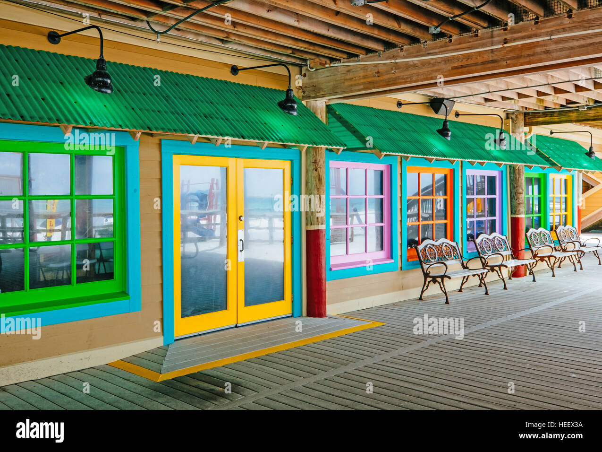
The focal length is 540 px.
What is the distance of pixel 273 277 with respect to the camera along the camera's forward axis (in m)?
6.82

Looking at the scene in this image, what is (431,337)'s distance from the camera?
20.1ft

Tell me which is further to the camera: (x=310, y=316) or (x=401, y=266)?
(x=401, y=266)

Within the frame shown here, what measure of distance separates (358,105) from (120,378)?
5031 millimetres

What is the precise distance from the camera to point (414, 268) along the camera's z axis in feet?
28.4

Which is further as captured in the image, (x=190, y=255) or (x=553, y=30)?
(x=190, y=255)

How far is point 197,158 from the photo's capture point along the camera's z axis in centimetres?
596

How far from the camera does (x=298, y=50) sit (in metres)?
6.45

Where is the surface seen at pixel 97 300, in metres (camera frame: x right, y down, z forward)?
(-1.93, 0.71, 5.15)

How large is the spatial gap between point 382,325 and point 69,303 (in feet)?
11.9

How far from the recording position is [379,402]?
13.6 ft

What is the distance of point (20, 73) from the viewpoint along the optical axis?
14.9ft

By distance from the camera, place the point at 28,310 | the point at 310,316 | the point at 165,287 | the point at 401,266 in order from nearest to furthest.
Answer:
the point at 28,310 → the point at 165,287 → the point at 310,316 → the point at 401,266

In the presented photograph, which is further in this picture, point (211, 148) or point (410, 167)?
point (410, 167)

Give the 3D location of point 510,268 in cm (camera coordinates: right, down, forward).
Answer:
(408, 82, 1056)

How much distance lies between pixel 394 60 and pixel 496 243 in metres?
5.52

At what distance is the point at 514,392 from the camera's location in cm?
435

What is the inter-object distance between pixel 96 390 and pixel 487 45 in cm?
477

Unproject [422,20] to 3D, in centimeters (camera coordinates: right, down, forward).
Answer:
(117, -197, 518)

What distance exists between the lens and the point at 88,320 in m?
5.06

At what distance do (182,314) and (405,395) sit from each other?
2.67 m

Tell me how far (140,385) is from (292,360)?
1.44 meters

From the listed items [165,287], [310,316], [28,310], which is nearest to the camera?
[28,310]
